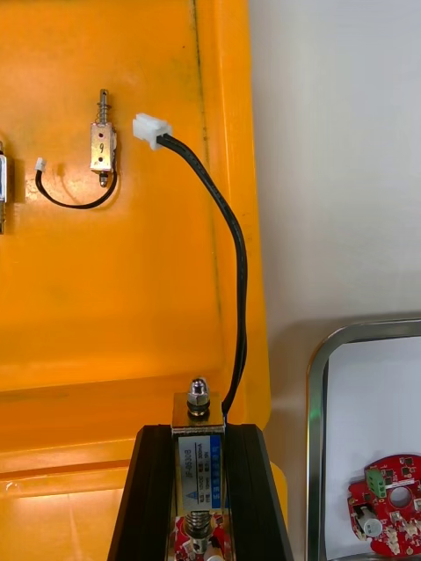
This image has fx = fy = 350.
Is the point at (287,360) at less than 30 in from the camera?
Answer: Yes
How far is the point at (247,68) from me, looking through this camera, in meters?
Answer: Approximately 0.167 m
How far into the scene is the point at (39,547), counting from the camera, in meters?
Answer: Approximately 0.298 m
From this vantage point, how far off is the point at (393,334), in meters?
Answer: Approximately 0.250 m
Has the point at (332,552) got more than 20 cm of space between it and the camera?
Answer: Yes
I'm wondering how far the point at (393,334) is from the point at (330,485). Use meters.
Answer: Approximately 0.153 m
